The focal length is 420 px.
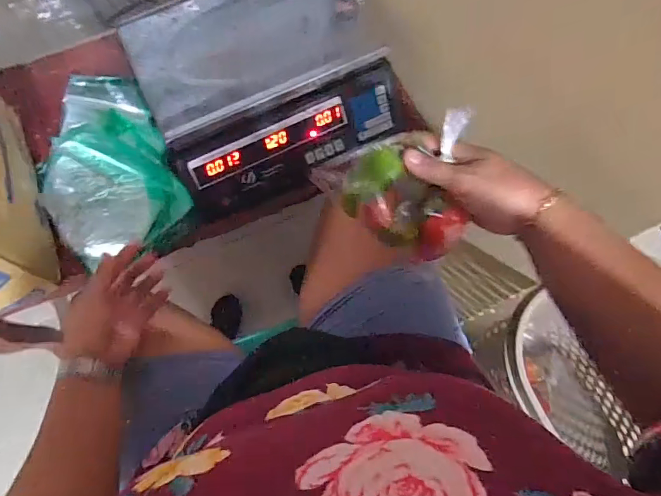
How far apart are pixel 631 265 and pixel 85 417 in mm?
484

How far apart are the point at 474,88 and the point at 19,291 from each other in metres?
0.702

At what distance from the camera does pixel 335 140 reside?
64.3cm

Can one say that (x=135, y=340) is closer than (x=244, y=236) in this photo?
Yes

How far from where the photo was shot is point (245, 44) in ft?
2.132

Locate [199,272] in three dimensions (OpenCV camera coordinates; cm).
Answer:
(-32.4, 6.0, 101.4)

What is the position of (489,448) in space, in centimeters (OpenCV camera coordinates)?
(7.4, 9.6, 20.8)

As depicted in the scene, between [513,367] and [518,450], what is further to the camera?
[513,367]

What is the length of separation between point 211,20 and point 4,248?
0.439 m

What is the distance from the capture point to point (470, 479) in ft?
0.634

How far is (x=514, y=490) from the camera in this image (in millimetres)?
188

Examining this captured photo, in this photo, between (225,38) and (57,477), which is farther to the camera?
(225,38)

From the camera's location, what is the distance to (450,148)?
38.0 centimetres

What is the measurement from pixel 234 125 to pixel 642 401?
53.0 cm

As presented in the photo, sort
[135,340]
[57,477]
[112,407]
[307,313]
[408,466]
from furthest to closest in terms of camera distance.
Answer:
[307,313], [135,340], [112,407], [57,477], [408,466]

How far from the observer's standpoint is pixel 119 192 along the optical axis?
579 mm

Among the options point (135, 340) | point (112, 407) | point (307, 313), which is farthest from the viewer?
point (307, 313)

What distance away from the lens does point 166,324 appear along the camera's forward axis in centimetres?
49.4

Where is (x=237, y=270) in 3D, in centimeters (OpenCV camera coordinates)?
(-24.1, 5.7, 106.7)

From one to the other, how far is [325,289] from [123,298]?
9.97 inches

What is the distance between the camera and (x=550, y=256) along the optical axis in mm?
368

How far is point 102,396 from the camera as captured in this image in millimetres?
395

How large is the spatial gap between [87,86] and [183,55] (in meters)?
0.205
